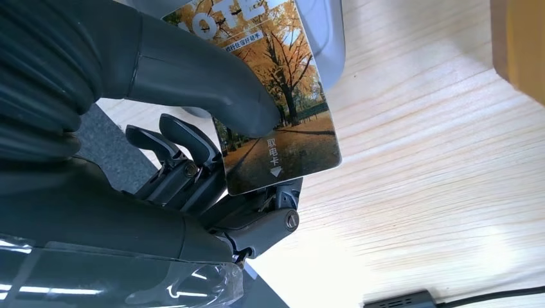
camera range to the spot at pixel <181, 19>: 12.4 centimetres.
